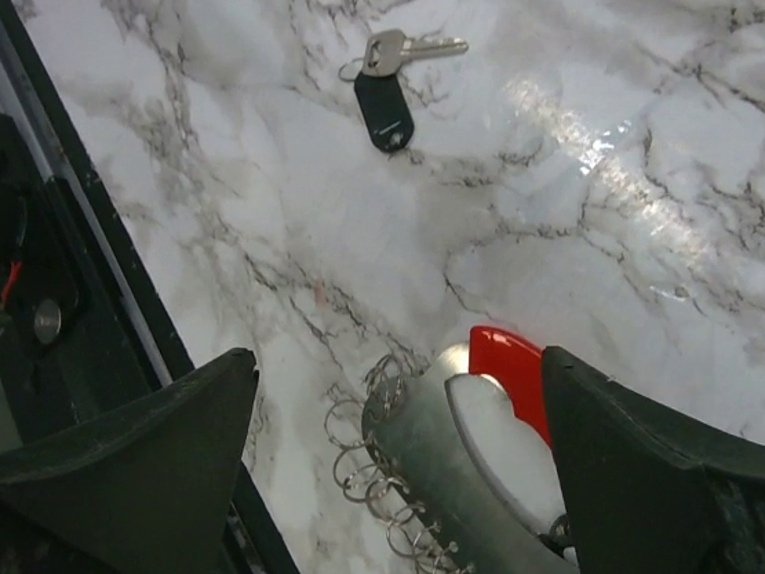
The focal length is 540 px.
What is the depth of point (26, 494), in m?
0.063
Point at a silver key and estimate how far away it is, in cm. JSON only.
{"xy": [390, 50], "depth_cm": 25.9}
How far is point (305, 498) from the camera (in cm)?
26.1
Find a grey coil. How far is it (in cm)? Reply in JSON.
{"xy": [368, 482], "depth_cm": 24.6}
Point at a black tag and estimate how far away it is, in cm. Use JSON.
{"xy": [381, 98], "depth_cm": 25.7}
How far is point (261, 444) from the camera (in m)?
0.277
